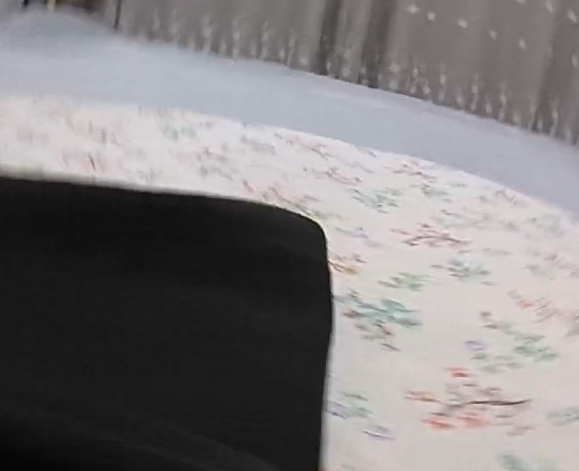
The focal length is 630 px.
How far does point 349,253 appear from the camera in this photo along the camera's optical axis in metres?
0.33

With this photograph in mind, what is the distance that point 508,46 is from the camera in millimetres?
2002

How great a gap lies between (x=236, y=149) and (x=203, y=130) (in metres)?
0.07

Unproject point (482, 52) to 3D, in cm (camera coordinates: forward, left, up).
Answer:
(201.3, -63.3, 63.4)

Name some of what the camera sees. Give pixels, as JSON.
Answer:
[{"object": "floral bedspread", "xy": [557, 390]}]

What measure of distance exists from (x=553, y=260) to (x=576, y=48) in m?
1.92

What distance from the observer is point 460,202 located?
491mm

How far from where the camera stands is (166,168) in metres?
0.42

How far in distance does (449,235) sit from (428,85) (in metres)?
1.78

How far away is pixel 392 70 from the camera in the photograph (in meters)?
2.06

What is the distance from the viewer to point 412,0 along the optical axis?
1976mm

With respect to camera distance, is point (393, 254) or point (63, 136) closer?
point (393, 254)

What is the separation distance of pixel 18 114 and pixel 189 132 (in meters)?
0.15

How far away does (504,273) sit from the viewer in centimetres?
34.7

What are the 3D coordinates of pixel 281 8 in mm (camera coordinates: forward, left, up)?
(1998, 21, 752)

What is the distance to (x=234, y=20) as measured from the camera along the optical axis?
2021mm
